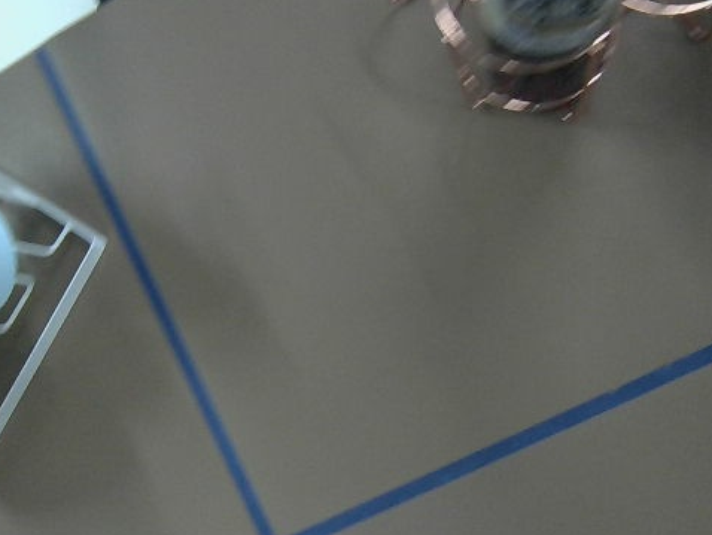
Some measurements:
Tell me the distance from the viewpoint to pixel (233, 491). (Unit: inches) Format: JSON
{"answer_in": 17.4}

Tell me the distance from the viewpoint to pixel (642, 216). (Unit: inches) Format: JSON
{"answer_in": 15.7}

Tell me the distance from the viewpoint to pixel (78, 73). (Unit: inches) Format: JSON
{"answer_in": 19.5}

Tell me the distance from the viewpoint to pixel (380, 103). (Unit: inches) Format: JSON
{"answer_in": 17.3}

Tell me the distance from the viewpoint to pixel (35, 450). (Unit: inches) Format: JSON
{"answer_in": 18.7}

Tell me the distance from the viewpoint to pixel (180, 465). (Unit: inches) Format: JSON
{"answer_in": 17.7}

